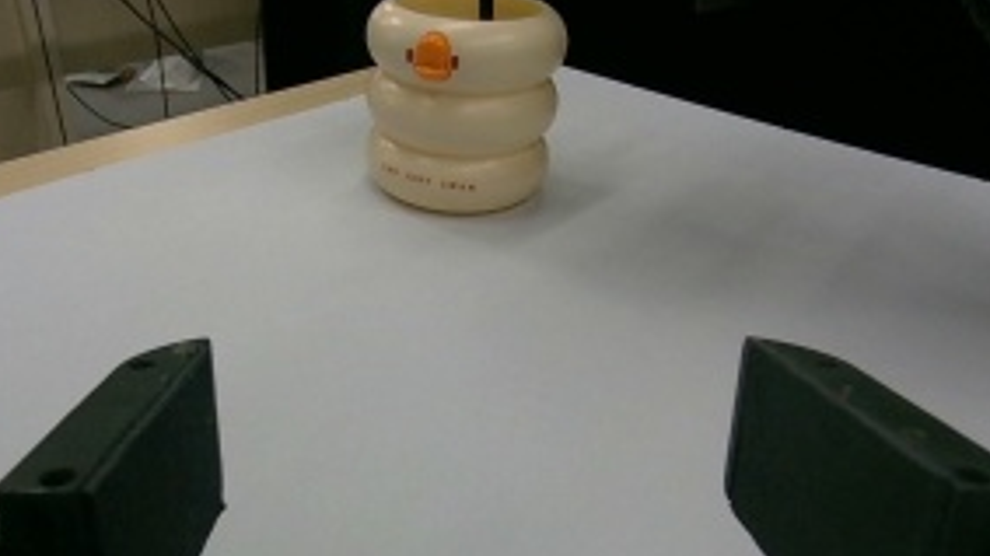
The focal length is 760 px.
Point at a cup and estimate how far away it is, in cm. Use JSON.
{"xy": [460, 96], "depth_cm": 37.0}
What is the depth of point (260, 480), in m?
0.25
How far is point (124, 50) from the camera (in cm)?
166.5
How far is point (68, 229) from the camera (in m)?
0.38
